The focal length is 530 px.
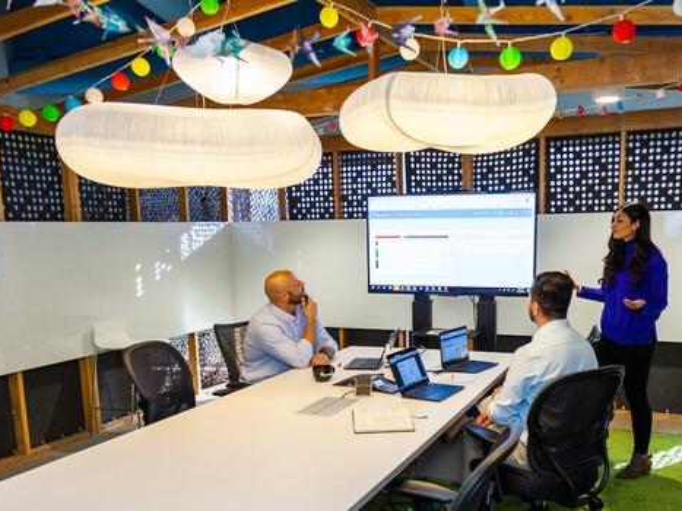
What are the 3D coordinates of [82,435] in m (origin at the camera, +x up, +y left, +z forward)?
(-1.40, 1.99, 4.32)

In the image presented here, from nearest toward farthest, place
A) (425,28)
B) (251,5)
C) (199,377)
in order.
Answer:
(251,5)
(425,28)
(199,377)

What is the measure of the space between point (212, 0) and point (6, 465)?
3.43 meters

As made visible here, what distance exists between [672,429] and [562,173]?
215 cm

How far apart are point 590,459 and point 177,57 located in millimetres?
2253

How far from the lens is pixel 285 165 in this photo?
87.1 inches

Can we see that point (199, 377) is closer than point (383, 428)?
No

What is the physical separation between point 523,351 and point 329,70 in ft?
9.78

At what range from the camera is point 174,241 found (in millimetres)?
4816

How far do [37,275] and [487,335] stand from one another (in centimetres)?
318

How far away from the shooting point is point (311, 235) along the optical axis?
4986mm

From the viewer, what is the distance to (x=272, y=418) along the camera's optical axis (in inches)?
91.7

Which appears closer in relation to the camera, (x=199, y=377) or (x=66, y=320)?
(x=66, y=320)

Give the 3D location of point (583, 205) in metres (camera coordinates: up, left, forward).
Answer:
(0.42, -2.01, 4.24)

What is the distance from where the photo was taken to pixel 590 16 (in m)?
2.79

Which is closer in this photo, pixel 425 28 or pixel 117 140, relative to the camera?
pixel 117 140

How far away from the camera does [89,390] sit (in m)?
4.34

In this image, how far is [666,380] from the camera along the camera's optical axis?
3.98 m

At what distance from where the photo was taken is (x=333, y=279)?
4920 millimetres

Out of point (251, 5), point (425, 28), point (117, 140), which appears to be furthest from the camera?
point (425, 28)

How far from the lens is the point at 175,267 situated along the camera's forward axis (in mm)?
4827

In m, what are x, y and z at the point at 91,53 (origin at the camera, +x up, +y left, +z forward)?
(1.26, 1.55, 3.47)

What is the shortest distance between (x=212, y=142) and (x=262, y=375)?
1.62m
